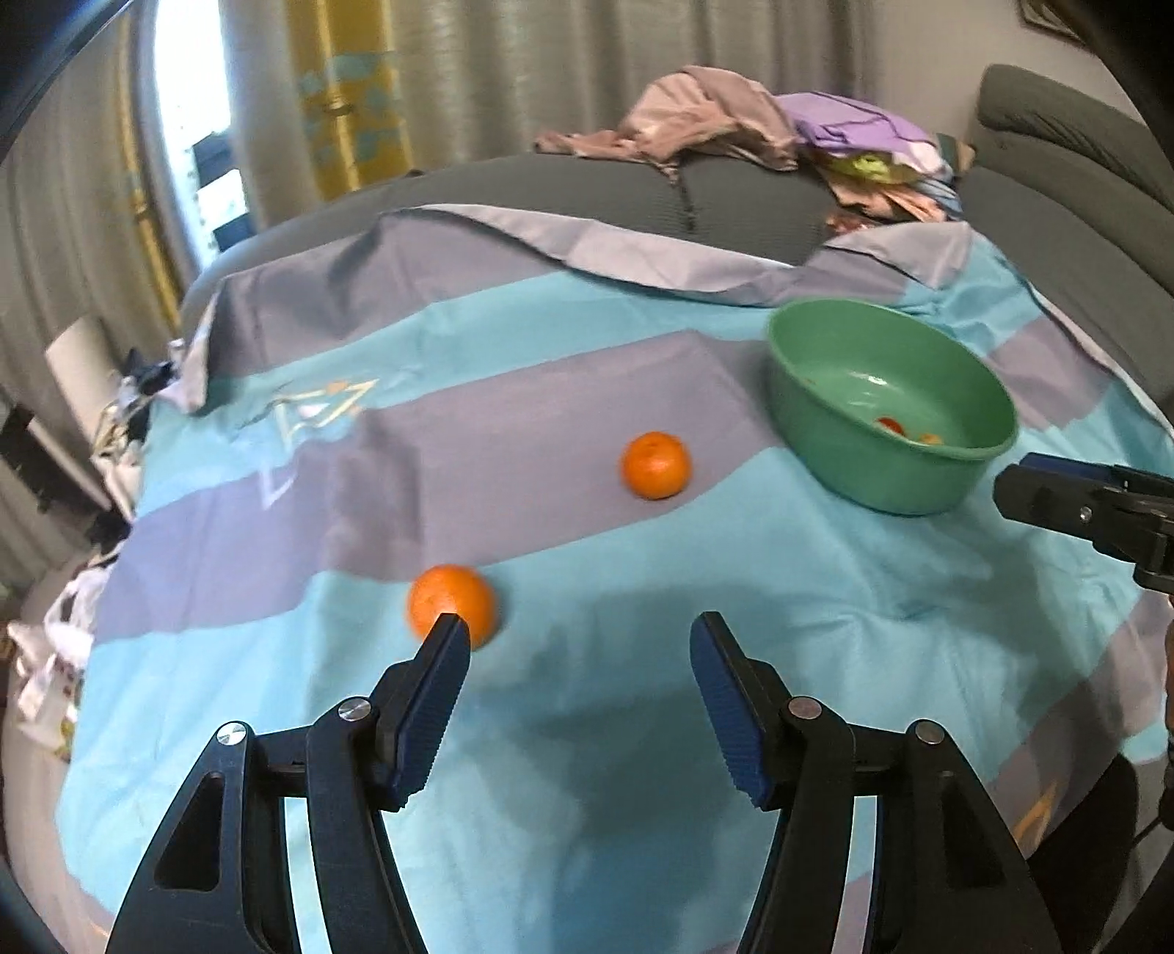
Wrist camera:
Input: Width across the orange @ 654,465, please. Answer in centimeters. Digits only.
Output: 4.3
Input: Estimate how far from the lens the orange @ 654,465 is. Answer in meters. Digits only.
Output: 0.264
